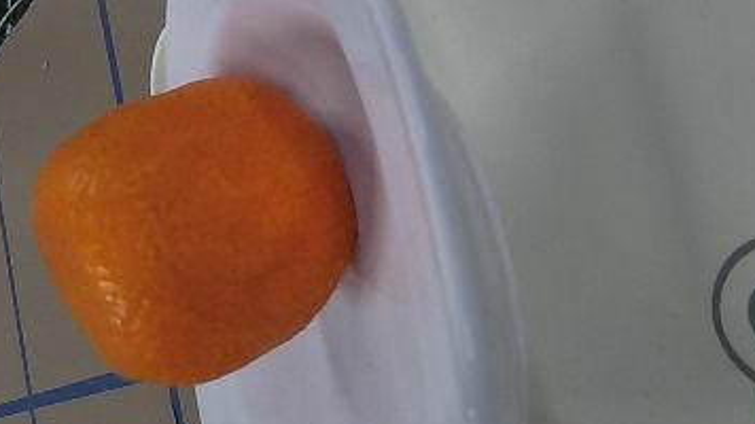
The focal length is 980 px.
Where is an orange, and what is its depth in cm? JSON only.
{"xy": [196, 225], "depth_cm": 20.5}
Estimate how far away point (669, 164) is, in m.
0.241
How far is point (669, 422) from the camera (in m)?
0.247
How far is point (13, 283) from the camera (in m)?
0.680
